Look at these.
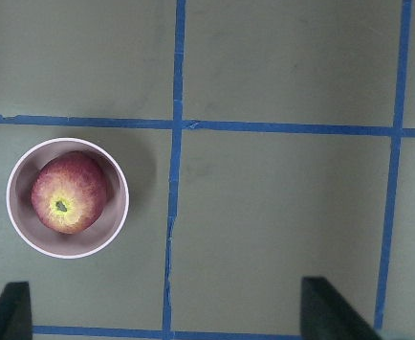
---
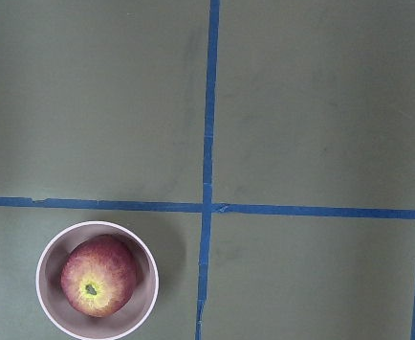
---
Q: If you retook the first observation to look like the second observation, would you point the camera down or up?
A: up
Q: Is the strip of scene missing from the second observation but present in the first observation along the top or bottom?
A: bottom
